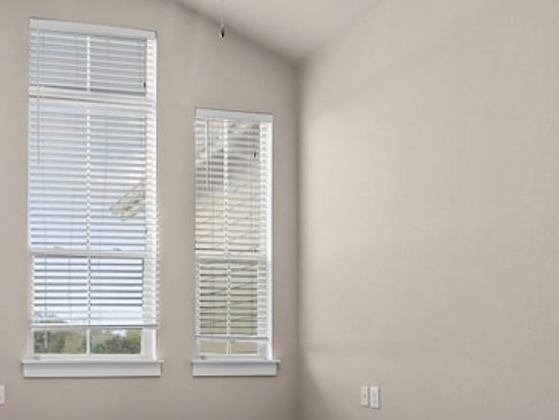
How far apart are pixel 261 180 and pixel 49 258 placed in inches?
57.4

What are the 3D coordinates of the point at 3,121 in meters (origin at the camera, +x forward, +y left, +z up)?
(6.09, 1.64, 0.53)

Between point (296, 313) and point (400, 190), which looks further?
point (296, 313)

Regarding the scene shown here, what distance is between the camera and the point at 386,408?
17.9ft

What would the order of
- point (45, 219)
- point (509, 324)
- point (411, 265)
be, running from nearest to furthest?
1. point (509, 324)
2. point (411, 265)
3. point (45, 219)

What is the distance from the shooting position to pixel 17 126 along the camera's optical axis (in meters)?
6.12

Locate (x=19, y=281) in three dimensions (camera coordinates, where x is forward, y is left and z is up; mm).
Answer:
(6024, 1535, -420)

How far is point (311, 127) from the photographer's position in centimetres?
652

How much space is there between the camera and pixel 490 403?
4543mm

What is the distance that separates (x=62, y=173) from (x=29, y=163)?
0.68 feet

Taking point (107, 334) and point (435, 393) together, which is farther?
point (107, 334)

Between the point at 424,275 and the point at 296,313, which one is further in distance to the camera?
the point at 296,313

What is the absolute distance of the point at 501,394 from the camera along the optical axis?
4.47 meters

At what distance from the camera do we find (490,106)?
182 inches

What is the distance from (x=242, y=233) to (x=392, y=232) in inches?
56.6

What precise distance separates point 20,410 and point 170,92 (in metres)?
2.15

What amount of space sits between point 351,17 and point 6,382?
2.92 meters

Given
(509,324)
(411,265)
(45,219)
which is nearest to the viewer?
(509,324)

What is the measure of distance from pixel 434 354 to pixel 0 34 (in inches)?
127

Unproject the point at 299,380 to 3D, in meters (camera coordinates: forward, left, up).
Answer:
(6.55, -0.13, -1.10)

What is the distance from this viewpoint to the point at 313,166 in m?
6.47

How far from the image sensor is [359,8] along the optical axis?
19.0 feet

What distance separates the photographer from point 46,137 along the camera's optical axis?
622cm
